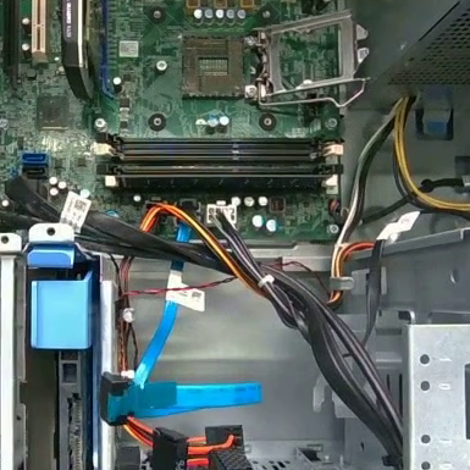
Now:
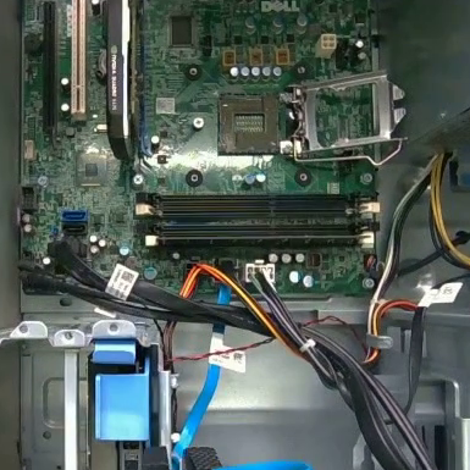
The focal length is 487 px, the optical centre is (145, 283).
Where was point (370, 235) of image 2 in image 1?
[334, 177]
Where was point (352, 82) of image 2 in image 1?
[316, 23]
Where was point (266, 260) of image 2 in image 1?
[228, 202]
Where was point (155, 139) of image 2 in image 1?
[117, 81]
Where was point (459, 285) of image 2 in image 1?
[416, 213]
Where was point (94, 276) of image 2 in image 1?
[47, 207]
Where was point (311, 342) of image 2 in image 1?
[270, 277]
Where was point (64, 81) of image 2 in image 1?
[24, 21]
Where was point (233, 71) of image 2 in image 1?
[197, 13]
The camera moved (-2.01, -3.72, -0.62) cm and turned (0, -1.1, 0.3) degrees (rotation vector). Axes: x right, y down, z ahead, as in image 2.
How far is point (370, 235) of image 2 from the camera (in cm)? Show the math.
Match in image 1: (334, 177)
Lens distortion: small
Corrected for the turn = (334, 177) rotated by (0, 1.1, -0.3) degrees = (344, 175)
Disparity in y = 175 - 235 = -60 px
Pixels from centre = 175 - 283 = -108 px
Depth = (focal length * move down - pixels from centre * move ahead) / disparity = (487 * (-3.72) - (-108) * (-0.62)) / (-60) = (-1811.64 - 66.96) / (-60) = -1878.6 / (-60) = 31.3 cm
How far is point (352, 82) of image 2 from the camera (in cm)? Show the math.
Match in image 1: (316, 23)
Lens distortion: small
Corrected for the turn = (316, 23) rotated by (0, 1.1, -0.3) degrees = (325, 20)
Disparity in y = 20 - 82 = -62 px
Pixels from centre = 20 - 283 = -263 px
Depth = (focal length * move down - pixels from centre * move ahead) / disparity = (487 * (-3.72) - (-263) * (-0.62)) / (-62) = (-1811.64 - 163.06) / (-62) = -1974.7 / (-62) = 31.9 cm
